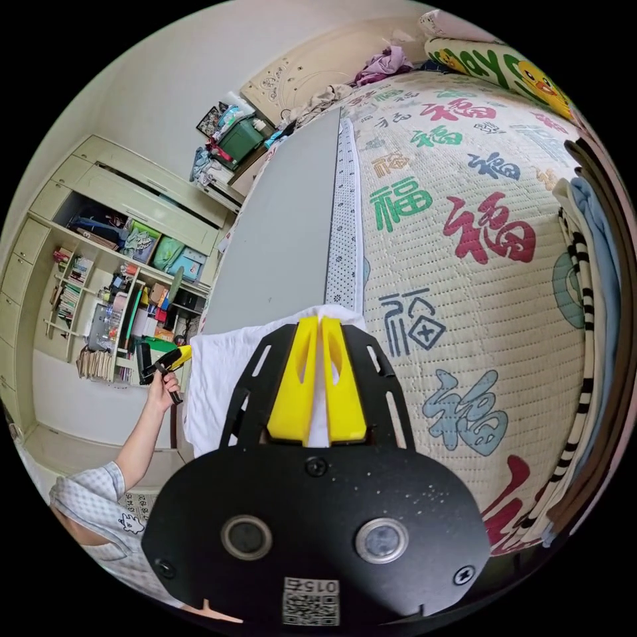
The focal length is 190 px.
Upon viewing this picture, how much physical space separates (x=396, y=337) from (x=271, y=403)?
22.4cm

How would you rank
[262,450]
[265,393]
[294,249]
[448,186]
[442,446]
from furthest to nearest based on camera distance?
[294,249], [448,186], [442,446], [265,393], [262,450]

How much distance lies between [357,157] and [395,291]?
1.585ft

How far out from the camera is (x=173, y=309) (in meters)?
2.462

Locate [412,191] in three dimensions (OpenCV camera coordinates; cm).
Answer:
(18.2, -26.4, 29.1)

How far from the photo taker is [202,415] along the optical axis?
457 mm

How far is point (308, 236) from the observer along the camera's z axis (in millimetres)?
421

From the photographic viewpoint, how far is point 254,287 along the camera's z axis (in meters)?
0.500

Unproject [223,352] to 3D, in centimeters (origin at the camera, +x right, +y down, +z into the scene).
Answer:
(-26.2, 7.5, 46.3)

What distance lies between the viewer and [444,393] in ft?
0.632

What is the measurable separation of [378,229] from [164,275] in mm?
2976

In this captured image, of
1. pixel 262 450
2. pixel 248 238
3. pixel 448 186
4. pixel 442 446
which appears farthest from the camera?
pixel 248 238

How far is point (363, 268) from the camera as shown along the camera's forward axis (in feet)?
1.039

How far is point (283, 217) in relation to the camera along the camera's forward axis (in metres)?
0.534

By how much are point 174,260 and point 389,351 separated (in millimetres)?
3242

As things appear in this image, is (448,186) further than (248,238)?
No

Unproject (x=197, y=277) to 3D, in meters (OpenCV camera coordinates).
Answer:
(-2.054, -0.788, 2.668)

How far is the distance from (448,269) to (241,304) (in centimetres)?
50.8

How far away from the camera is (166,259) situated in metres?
2.164

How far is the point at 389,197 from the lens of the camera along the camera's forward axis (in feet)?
1.058

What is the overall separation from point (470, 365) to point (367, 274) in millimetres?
214

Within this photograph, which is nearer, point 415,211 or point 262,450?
point 262,450

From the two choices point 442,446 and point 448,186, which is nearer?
point 442,446
